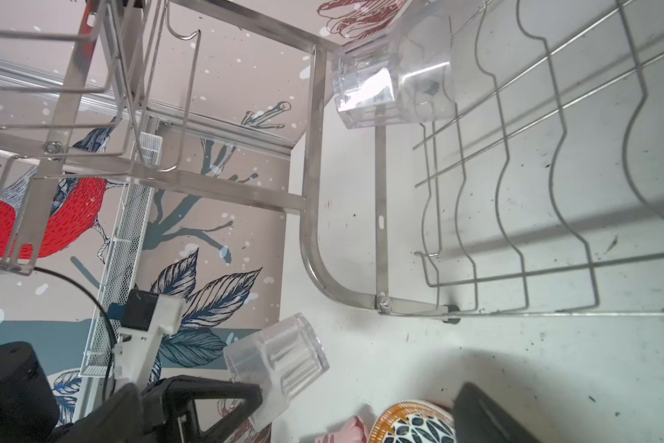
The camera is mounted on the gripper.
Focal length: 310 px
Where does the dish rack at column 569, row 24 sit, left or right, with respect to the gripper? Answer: right
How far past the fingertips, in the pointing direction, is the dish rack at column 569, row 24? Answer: 7.8 inches
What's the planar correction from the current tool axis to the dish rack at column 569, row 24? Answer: right 7.8 inches, up 4.1 inches
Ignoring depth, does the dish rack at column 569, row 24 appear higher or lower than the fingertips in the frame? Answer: higher
